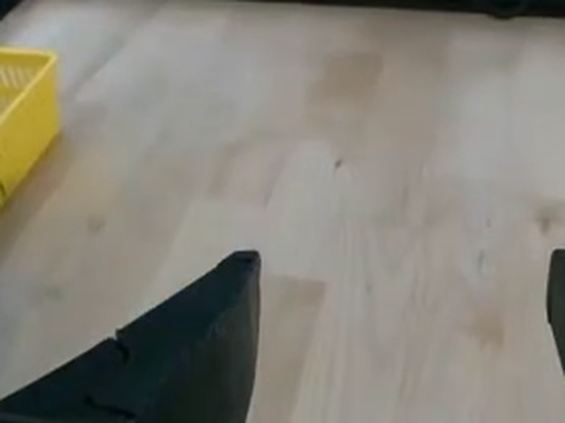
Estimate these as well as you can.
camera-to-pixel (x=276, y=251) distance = 37.4 cm.
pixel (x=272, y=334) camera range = 33.8 cm.
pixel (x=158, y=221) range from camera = 40.1 cm.
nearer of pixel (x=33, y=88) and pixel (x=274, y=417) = Pixel (x=274, y=417).
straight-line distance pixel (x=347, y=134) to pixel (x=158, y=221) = 13.3 cm.
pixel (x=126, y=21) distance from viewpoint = 56.6 cm.
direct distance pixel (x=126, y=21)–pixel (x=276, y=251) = 29.8 cm.
